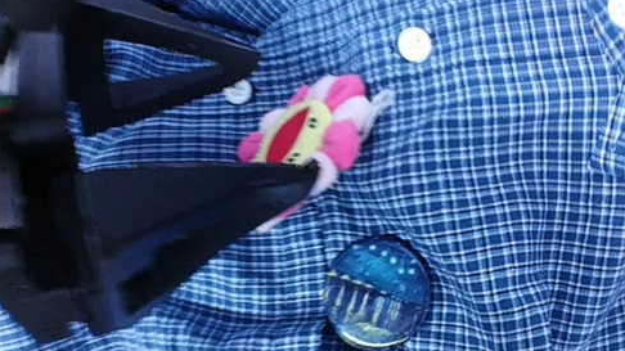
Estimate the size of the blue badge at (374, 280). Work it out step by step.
True size: about 4.2 cm
Edge pixels: (367, 239), (387, 346)
Apparent size = sqrt((387 - 367)^2 + (346 - 239)^2) = 109 px
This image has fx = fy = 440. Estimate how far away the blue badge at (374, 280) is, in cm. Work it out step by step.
Depth = focal length * true size / apparent size = 440 * 4.2 / 109 = 17.0 cm
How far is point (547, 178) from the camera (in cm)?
14.2
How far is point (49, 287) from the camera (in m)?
0.090
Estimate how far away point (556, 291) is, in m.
0.141
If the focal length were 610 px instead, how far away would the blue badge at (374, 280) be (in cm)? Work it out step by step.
Depth = focal length * true size / apparent size = 610 * 4.2 / 109 = 23.5 cm
